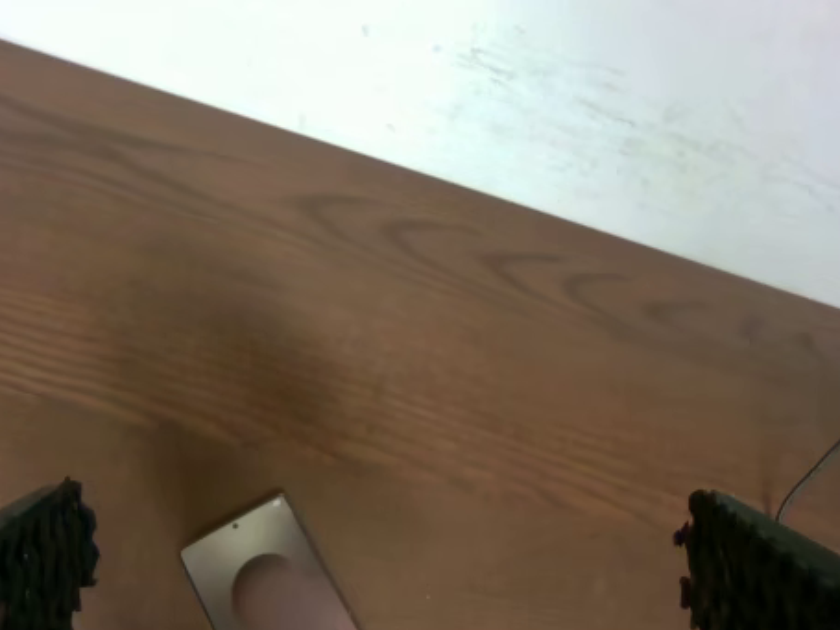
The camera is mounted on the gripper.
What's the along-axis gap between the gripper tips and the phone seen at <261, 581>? 0.194 meters
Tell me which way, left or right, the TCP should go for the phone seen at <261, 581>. left
